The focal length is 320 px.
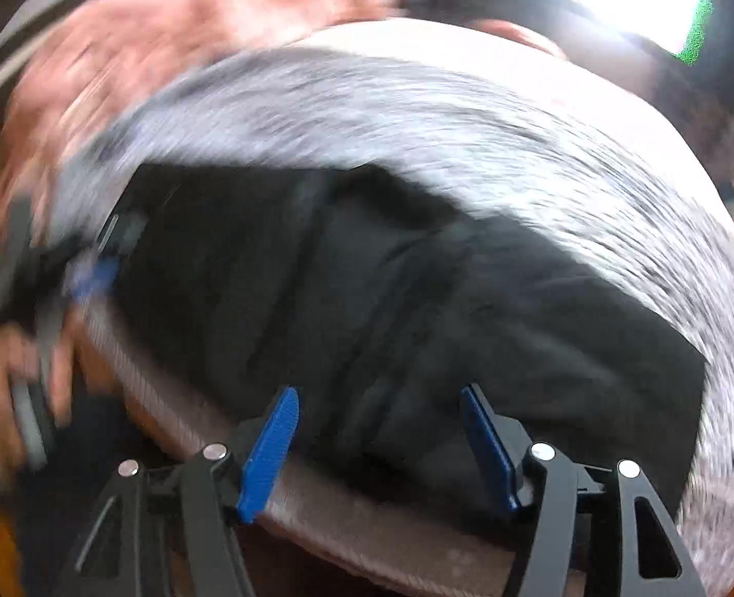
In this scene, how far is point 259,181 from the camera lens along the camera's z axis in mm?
277

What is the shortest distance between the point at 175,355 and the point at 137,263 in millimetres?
116

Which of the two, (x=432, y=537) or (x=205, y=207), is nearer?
(x=432, y=537)

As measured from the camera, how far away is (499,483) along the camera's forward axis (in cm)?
7.1

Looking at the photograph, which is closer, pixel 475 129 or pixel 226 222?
pixel 226 222

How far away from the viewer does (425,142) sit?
367 mm

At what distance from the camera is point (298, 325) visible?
22.7 centimetres

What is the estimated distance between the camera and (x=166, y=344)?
0.231m

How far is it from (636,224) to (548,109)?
0.313m

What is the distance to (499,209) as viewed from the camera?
0.995ft

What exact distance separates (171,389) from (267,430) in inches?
7.41

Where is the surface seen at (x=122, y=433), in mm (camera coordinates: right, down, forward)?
(-234, 124, 211)

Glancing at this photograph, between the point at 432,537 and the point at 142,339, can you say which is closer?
the point at 432,537

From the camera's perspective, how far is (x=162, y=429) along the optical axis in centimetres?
21.0

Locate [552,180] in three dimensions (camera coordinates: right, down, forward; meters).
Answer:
(0.240, -0.158, 0.342)

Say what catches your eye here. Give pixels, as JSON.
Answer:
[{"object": "pants", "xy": [404, 304]}]

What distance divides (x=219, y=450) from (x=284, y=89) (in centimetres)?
58.5

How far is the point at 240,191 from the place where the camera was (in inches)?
10.72
